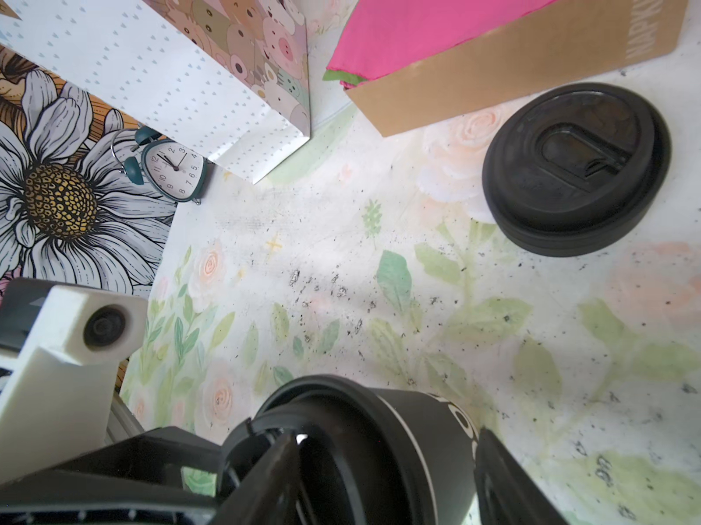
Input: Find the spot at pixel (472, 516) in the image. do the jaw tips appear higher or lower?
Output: higher
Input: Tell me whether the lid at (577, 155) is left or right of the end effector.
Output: right
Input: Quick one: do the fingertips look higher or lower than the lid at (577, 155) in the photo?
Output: lower
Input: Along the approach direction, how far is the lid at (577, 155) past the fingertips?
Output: 10.1 centimetres
